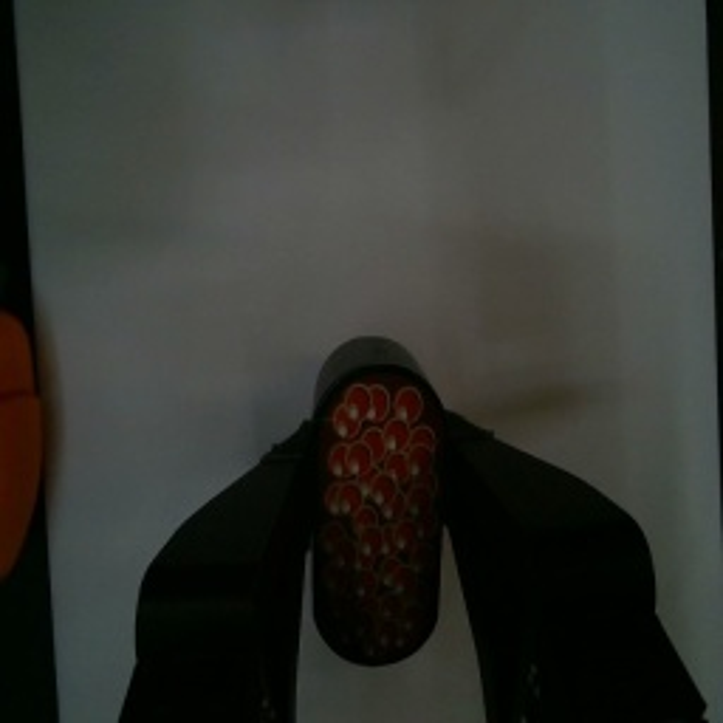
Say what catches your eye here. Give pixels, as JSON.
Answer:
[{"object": "white cutting board", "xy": [340, 199]}, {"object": "salmon roe sushi", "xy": [377, 487]}]

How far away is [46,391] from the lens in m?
0.153

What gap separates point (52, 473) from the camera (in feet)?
0.507
